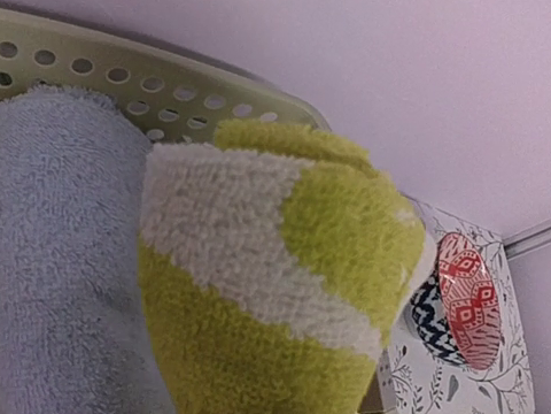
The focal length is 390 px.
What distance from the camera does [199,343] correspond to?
6.2cm

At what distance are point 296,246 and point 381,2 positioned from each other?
0.17 m

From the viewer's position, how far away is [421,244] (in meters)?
0.07

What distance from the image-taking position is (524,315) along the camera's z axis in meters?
0.56

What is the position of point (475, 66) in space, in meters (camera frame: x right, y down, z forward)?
(0.132, -0.092, 0.224)

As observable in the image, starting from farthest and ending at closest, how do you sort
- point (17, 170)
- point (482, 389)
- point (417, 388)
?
point (482, 389) > point (417, 388) > point (17, 170)

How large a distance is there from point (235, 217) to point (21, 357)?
0.278ft

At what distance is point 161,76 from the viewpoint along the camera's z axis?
0.480 feet

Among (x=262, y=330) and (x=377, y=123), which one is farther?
(x=377, y=123)

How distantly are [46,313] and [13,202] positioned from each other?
0.04 metres

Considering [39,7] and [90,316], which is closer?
[90,316]

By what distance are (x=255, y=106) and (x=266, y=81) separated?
0.06 metres

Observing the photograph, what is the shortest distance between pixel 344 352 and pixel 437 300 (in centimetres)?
22.6

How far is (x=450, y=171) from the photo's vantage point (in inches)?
14.01

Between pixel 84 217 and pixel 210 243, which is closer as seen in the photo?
pixel 210 243

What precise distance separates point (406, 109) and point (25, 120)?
23.9cm

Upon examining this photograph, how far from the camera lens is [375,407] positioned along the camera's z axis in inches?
5.41

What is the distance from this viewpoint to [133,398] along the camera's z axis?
0.11 m

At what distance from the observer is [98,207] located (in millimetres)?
124

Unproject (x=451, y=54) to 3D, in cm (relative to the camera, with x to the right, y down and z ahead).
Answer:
(11.0, -9.5, 21.5)

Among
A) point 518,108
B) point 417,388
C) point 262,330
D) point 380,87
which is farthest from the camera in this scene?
point 417,388

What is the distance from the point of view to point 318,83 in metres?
0.23

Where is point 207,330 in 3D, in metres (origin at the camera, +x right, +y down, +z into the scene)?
(-0.011, 0.020, 0.061)
